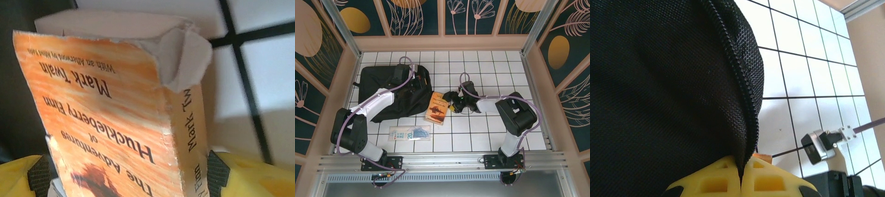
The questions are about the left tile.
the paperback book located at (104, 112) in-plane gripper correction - Left: 0.4 inches; up: 0.6 inches.
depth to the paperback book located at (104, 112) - 4.0 inches.
